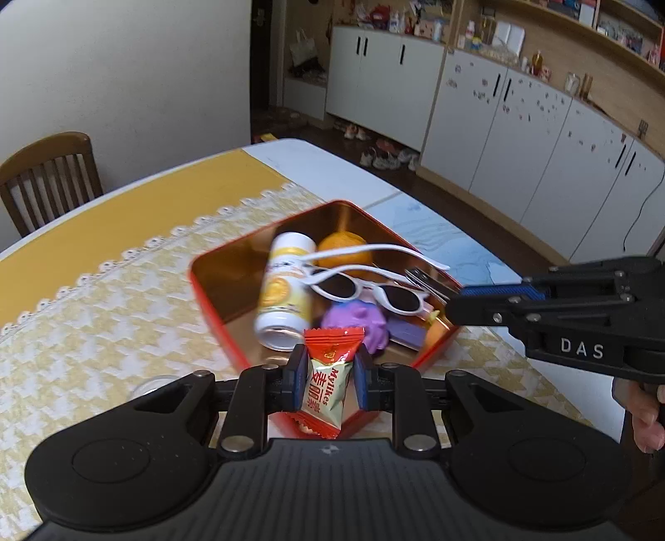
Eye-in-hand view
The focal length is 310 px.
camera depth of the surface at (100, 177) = 877 mm
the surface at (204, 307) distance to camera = 220 mm
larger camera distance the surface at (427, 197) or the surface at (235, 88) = the surface at (427, 197)
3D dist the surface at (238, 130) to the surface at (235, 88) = 197 mm
